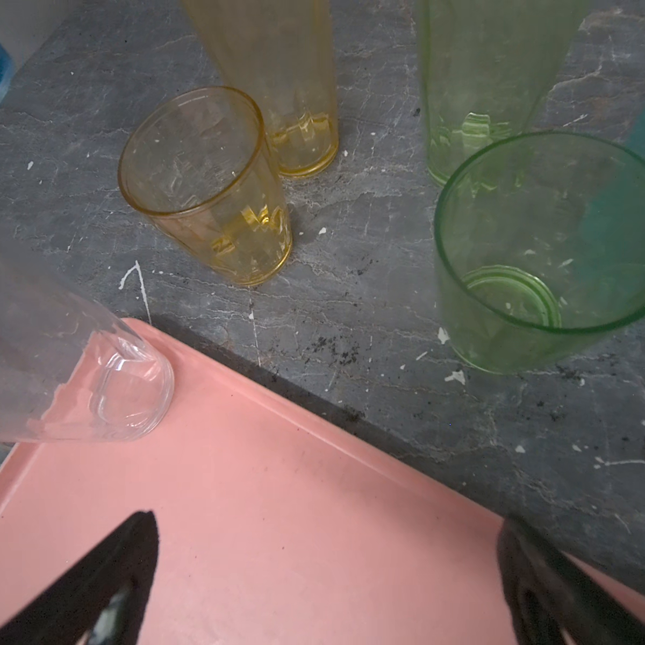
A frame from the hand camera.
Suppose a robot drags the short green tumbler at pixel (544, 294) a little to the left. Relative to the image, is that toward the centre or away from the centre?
toward the centre
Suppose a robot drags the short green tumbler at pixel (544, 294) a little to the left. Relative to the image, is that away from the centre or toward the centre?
toward the centre
